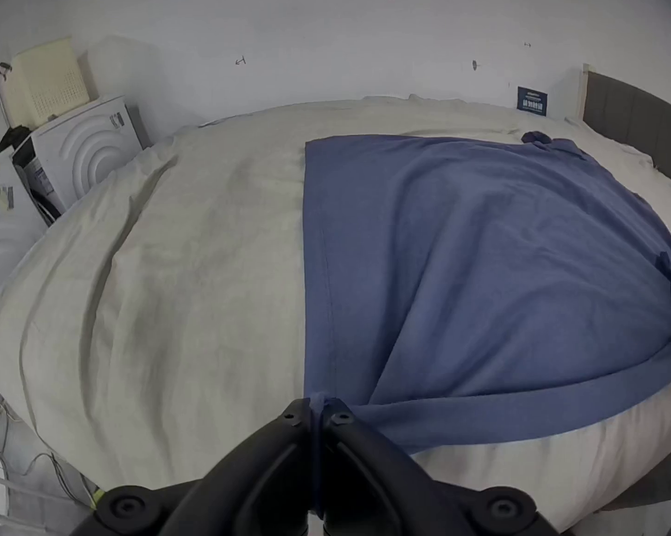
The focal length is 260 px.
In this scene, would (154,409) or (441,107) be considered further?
(441,107)

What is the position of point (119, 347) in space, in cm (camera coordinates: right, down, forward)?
(-17.2, 6.2, 15.6)

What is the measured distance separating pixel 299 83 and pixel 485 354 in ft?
3.825

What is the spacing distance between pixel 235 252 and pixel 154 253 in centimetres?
10.4

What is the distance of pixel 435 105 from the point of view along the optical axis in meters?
0.723

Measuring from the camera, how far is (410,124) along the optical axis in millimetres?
497

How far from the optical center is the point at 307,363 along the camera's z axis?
152 millimetres

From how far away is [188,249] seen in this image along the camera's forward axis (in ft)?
0.805

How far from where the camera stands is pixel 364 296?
0.612ft

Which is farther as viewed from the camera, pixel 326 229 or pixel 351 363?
pixel 326 229

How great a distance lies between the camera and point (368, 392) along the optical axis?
0.138 metres

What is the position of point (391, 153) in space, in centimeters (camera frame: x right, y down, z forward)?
(8.6, -17.2, 36.7)

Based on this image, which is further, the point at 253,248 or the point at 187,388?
the point at 253,248

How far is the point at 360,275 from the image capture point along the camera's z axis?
0.202 m

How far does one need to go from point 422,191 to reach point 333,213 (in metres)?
0.111

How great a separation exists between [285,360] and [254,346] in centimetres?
2.5

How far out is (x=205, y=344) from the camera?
0.168 m

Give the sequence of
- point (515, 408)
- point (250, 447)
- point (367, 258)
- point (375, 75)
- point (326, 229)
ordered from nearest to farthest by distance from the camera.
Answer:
point (250, 447) < point (515, 408) < point (367, 258) < point (326, 229) < point (375, 75)

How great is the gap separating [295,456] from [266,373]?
8.8cm

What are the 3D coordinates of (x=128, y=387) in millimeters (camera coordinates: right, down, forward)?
(-151, 87, 139)

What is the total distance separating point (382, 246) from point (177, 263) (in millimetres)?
195

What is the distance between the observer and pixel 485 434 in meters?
0.109

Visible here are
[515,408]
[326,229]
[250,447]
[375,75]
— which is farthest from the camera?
[375,75]
